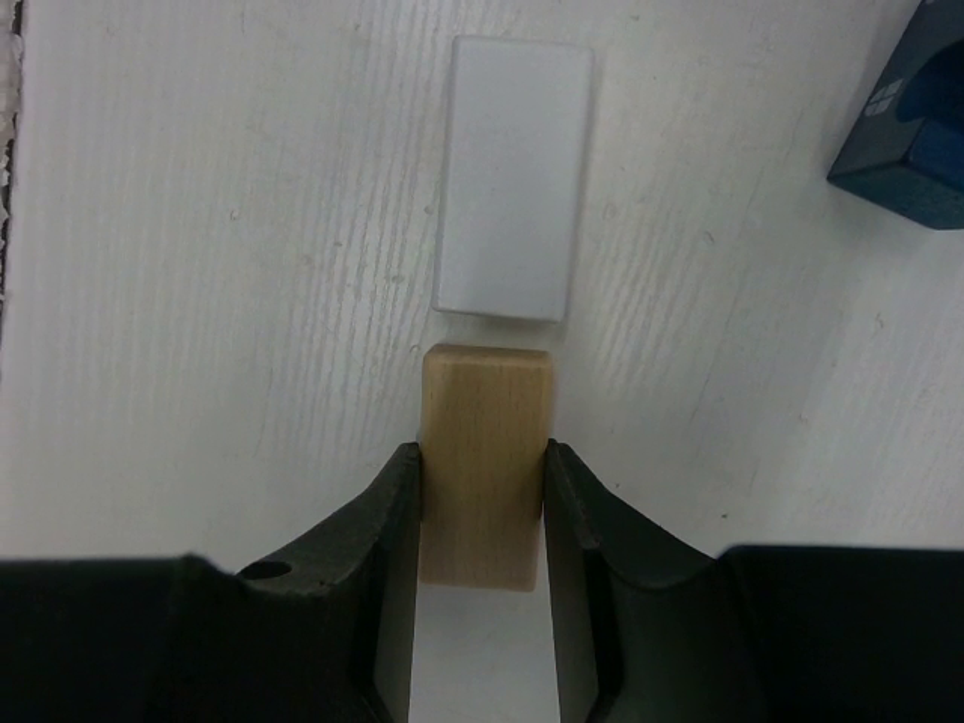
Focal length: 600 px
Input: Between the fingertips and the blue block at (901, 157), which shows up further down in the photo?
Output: The fingertips.
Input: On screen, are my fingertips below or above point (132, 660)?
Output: Above.
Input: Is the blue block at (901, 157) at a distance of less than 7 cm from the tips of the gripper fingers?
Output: No.
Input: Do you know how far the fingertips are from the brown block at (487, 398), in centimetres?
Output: Around 2.0 cm.
